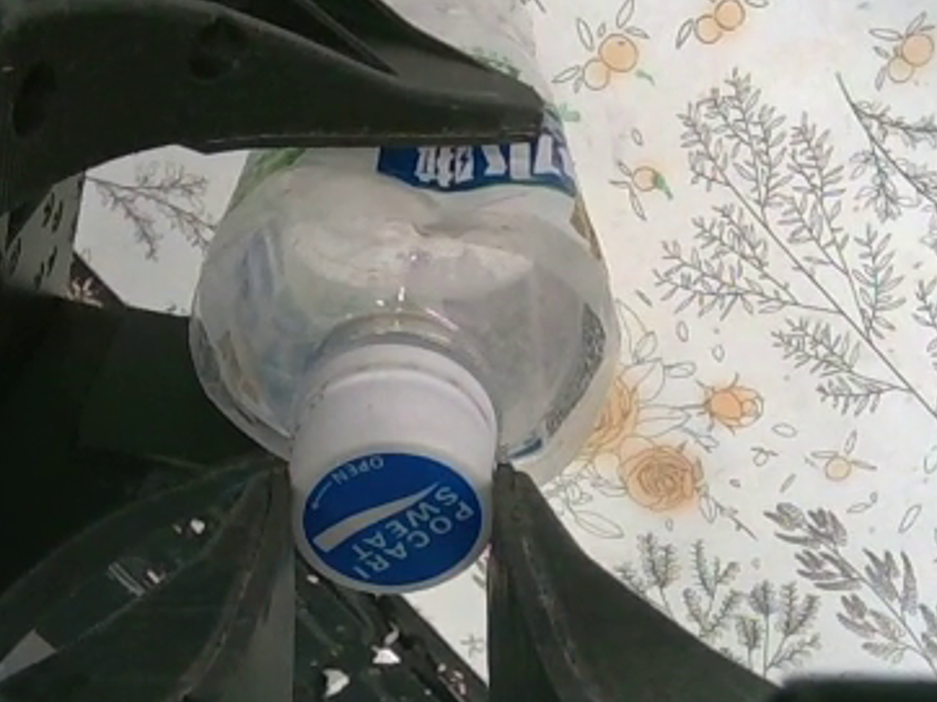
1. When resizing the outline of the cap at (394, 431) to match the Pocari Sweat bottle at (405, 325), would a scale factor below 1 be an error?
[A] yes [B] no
A
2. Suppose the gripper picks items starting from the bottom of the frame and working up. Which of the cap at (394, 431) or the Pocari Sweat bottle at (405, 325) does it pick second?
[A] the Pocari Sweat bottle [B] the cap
A
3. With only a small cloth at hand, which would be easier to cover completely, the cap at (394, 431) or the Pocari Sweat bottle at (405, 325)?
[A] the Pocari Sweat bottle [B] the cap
B
